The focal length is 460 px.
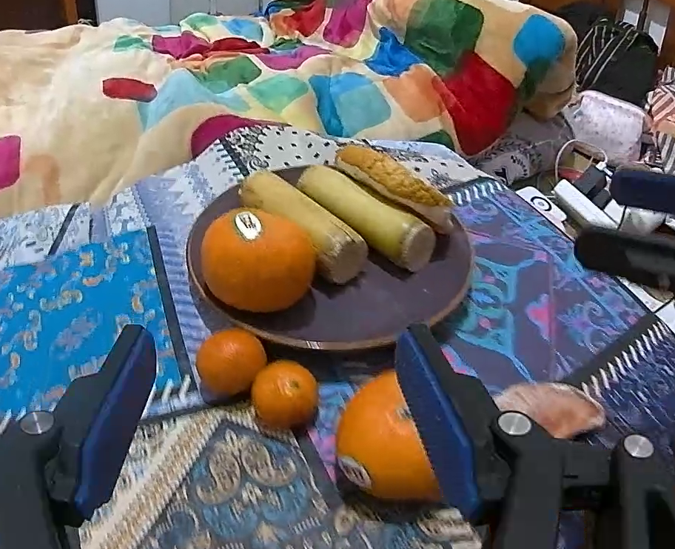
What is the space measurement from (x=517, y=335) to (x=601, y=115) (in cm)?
84.2

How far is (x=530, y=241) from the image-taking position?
35.3cm

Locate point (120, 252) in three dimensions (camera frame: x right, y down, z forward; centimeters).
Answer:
(-15.8, -1.4, 30.6)

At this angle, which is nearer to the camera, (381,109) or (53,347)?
(53,347)

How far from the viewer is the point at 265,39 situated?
931mm

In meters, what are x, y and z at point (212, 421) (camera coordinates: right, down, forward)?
(-0.063, 0.079, 0.224)

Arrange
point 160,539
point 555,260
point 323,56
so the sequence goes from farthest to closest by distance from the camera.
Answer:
point 323,56 → point 555,260 → point 160,539

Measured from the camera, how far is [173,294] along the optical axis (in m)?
0.285

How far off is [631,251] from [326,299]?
0.189m

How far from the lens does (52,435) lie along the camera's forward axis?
68mm

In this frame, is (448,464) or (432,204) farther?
(432,204)

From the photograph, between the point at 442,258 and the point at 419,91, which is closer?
the point at 442,258

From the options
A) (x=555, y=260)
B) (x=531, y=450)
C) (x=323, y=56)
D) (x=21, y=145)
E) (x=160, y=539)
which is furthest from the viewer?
(x=323, y=56)

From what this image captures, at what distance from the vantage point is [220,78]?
2.129 feet

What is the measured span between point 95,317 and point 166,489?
12.8cm

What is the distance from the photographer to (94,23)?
1568 millimetres

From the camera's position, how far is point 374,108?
625 mm

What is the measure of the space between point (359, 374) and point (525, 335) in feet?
0.381

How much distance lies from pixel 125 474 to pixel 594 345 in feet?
0.965

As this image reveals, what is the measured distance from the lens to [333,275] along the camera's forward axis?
282mm

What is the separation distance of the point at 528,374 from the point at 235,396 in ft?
0.565

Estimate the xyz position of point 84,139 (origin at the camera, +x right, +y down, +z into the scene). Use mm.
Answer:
(-303, -157, 468)

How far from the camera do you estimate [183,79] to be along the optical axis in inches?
21.85
